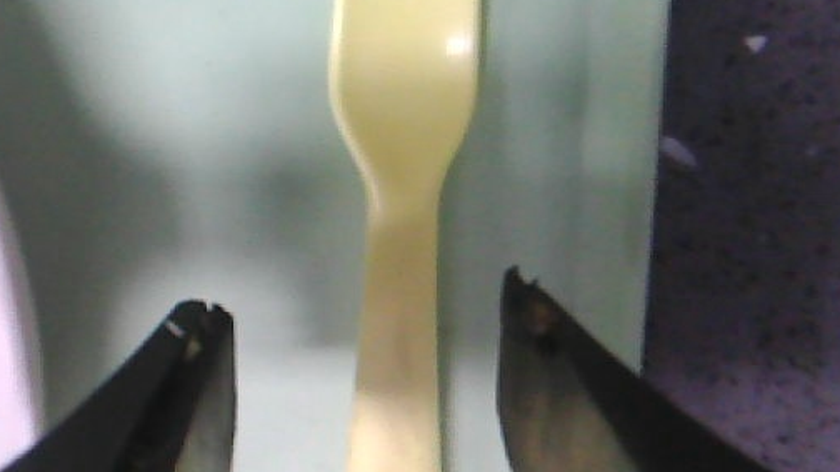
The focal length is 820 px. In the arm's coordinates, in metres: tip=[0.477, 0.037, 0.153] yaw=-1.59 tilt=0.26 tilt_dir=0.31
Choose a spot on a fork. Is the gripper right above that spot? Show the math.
Fork: at (405, 35)
Spot straight below the gripper: (380, 288)
Error right in the image ≈ 0.006 m
Error up in the image ≈ 0.045 m
Image right, in the arm's axes = (cos(yaw), sin(yaw)) = (cos(-1.59), sin(-1.59)) = (-0.019, -1.000)
Image up, in the arm's axes = (-sin(yaw), cos(yaw)) = (1.000, -0.019)
Move = error right · image right + error up · image up = 0.006 · (-0.019, -1.000) + 0.045 · (1.000, -0.019) = (0.045, -0.007) m
New position = tip + move = (0.477, 0.037) + (0.045, -0.007) = (0.522, 0.030) m
Length of the move = √(0.045² + (-0.007)²) = 0.046 m
Lined up (within 0.02 m)? 0.046 ≥ 0.02, so no
